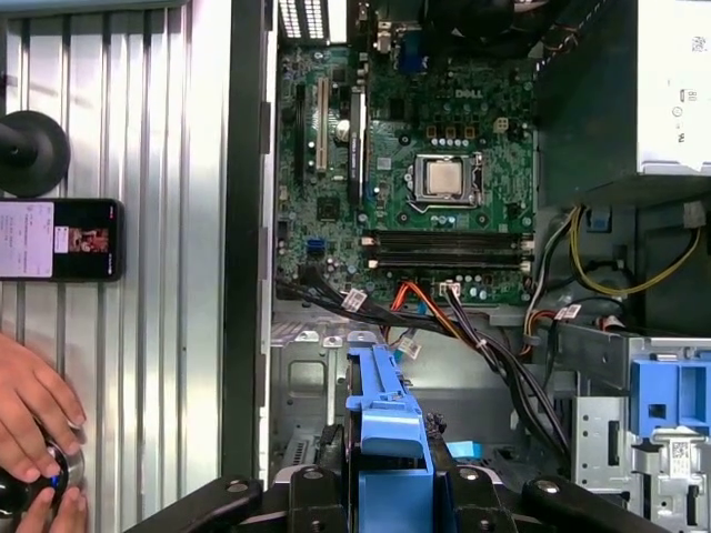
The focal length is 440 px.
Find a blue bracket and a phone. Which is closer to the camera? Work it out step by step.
Blue bracket: at (396, 499), depth ~ 11.9 cm
Phone: at (56, 239), depth ~ 41.4 cm
Depths: 11.9 < 41.4
Answer: blue bracket
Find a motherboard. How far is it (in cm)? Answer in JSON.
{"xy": [408, 180], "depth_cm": 41.4}
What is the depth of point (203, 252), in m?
0.429
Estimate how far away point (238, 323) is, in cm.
25.6
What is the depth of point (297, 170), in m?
0.412
